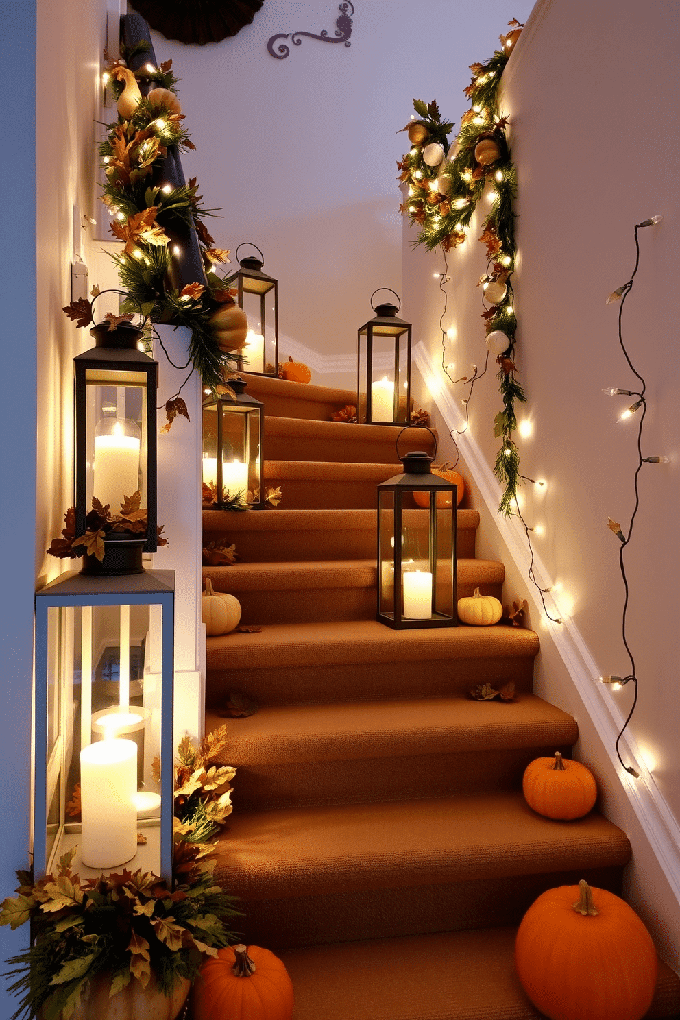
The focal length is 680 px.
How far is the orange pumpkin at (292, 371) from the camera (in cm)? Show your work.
Edges: (278, 371), (310, 371)
Actual size: about 16.8 cm
Size in the image = 310 - 278 = 32 px
Distance from the camera = focal length * actual size / size in the image = 680 * 16.8 / 32 = 357.0 cm
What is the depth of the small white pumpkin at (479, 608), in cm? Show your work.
Edges: (457, 607), (502, 607)
Actual size: about 15.1 cm
Size in the image = 502 - 457 = 45 px
Distance from the camera = focal length * actual size / size in the image = 680 * 15.1 / 45 = 228.2 cm
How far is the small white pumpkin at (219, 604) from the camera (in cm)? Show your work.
Edges: (208, 578), (208, 635)
Actual size: about 16.9 cm
Size in the image = 635 - 578 = 57 px
Distance from the camera = focal length * actual size / size in the image = 680 * 16.9 / 57 = 201.6 cm
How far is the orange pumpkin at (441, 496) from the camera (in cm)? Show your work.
Edges: (413, 492), (464, 492)
Actual size: about 20.8 cm
Size in the image = 464 - 413 = 51 px
Distance from the camera = focal length * actual size / size in the image = 680 * 20.8 / 51 = 277.3 cm
